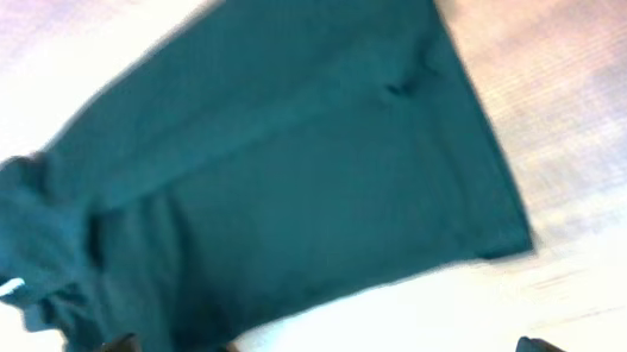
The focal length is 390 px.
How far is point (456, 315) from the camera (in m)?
0.327
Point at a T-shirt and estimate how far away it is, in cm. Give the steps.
Position in the image: (275, 174)
Edges: (152, 54), (297, 311)
Size in the image = sqrt((297 - 152)^2 + (311 - 54)^2) = 295 px
Real size: about 28.2 cm
Depth = focal length * real size / size in the image = 390 * 28.2 / 295 = 37.3 cm
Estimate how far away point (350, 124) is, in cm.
32.1
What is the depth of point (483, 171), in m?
0.295
